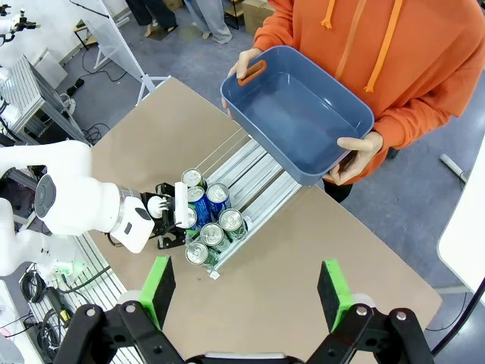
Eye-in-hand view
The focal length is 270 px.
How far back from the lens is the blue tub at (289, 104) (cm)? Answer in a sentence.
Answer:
The camera sees the blue tub at (289, 104) at a depth of 61.2cm.
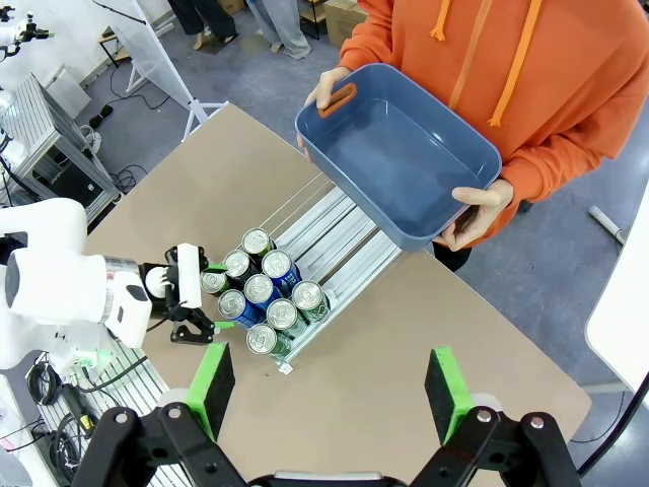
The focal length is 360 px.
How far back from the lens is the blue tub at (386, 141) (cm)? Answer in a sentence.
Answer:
The camera sees the blue tub at (386, 141) at a depth of 61.1cm.
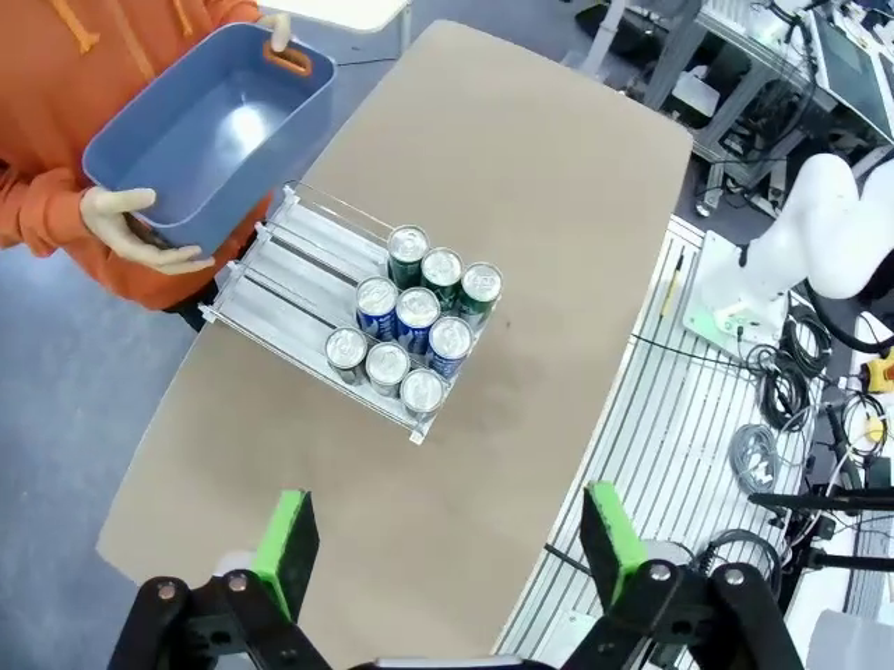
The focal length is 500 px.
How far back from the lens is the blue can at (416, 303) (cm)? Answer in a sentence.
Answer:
The camera sees the blue can at (416, 303) at a depth of 59.5cm.
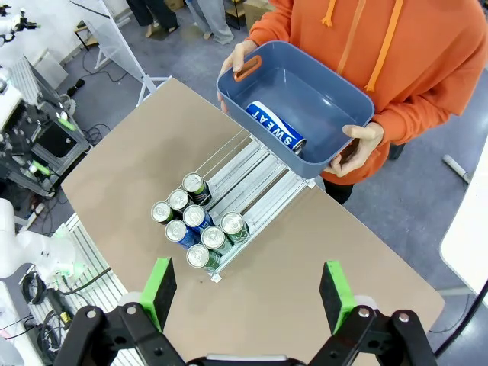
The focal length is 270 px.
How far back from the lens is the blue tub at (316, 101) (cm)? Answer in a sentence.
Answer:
The camera sees the blue tub at (316, 101) at a depth of 59.0cm.
